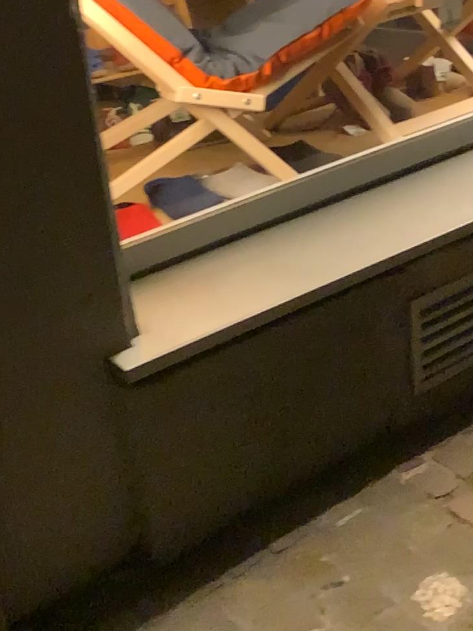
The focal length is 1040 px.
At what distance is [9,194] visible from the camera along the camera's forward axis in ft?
5.17

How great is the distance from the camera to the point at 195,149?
241cm

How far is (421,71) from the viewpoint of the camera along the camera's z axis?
3.23 meters

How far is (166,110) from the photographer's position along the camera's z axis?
230cm

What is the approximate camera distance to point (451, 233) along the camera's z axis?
216cm

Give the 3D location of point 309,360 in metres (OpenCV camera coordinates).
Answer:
(0.14, 0.09, 2.03)

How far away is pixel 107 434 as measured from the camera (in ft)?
6.08

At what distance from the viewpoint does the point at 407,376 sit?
7.32ft

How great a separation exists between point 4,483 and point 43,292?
0.34m

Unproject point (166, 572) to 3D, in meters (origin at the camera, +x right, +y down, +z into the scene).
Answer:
(-0.13, 0.46, 1.94)

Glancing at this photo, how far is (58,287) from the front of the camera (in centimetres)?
169

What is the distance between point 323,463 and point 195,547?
0.33 m

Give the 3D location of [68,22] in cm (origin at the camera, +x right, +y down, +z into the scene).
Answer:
(-26, -45, 155)

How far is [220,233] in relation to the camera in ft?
6.91
